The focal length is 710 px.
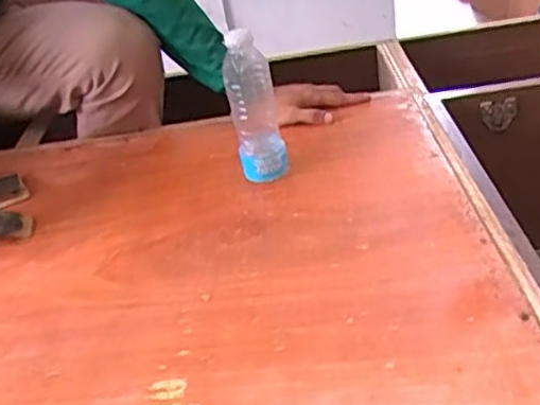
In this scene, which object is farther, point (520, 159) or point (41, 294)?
point (520, 159)

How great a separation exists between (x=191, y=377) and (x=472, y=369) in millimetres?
229

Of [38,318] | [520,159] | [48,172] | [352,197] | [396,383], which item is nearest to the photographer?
[396,383]

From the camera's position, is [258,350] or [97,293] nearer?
[258,350]

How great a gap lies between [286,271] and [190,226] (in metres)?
0.145

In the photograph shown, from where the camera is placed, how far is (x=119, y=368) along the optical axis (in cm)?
62.1

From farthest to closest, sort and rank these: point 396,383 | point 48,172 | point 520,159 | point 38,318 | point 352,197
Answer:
point 520,159
point 48,172
point 352,197
point 38,318
point 396,383

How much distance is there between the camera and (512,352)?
22.11 inches

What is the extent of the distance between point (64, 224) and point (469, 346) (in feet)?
1.630

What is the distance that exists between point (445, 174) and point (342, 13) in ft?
3.489

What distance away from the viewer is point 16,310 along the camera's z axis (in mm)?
713

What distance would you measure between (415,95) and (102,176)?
433 millimetres

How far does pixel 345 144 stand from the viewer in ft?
2.929

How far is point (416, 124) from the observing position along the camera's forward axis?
3.011ft

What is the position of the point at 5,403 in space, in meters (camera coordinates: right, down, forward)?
(-0.223, 0.170, 0.607)

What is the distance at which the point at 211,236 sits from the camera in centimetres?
76.5

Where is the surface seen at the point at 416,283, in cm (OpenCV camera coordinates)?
(13.6, 7.5, 65.7)

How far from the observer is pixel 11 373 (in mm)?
632

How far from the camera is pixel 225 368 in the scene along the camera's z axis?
601 mm

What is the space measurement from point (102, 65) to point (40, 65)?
0.157 metres

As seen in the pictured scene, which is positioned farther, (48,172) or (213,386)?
(48,172)

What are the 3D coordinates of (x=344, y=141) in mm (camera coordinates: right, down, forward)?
(94, -77, 902)

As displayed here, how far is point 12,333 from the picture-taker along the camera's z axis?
0.679 metres
